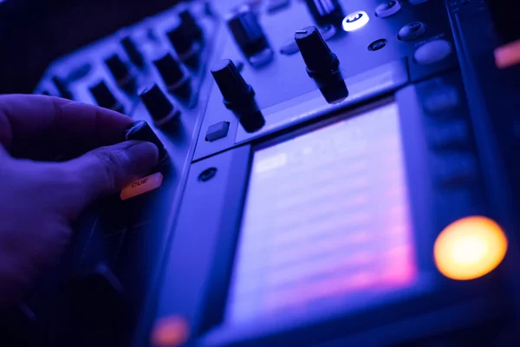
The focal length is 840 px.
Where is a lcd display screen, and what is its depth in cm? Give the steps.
Location: (326, 221)
Opposite edges: (241, 322), (397, 107)
Apparent size = sqrt((397 - 241)**2 + (322 - 107)**2) = 266 px
Physical size ~ 11.0 cm
Distance = focal length * physical size / apparent size = 840 * 11.0 / 266 = 34.7 cm
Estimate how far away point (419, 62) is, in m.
0.388
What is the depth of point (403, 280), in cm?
30.9
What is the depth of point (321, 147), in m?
0.383
